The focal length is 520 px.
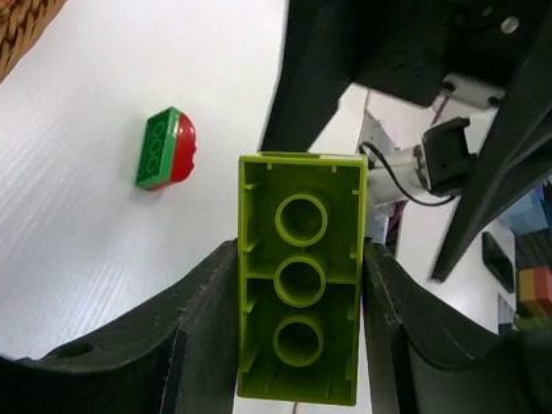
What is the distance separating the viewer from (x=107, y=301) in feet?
1.240

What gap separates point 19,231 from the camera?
344 mm

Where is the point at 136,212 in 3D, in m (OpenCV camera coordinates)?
(-0.108, 0.004, 0.414)

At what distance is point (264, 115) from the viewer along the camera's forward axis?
566mm

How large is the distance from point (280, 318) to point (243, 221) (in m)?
0.029

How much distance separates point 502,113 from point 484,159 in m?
0.015

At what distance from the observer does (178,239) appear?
43.8 cm

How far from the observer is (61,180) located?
0.373 m

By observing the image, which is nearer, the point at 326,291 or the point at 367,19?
the point at 326,291

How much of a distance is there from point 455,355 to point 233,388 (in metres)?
0.071

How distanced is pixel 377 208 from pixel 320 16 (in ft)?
1.717

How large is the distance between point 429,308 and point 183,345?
43 mm

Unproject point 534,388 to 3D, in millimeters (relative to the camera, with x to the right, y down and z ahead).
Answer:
(18, 13, 35)

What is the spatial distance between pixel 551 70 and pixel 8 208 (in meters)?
0.322

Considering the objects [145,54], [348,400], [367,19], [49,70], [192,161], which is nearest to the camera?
[348,400]

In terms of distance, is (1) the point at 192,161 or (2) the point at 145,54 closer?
(1) the point at 192,161

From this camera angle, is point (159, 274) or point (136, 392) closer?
point (136, 392)

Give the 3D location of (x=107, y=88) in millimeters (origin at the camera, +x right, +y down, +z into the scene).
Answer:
(-133, -94, 419)

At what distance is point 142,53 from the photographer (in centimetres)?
45.5

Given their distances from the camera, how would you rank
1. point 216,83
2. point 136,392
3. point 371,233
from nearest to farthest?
point 136,392 → point 216,83 → point 371,233

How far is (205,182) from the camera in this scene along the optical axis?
0.476 m

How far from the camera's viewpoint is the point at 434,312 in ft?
0.298

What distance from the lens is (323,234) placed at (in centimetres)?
13.5
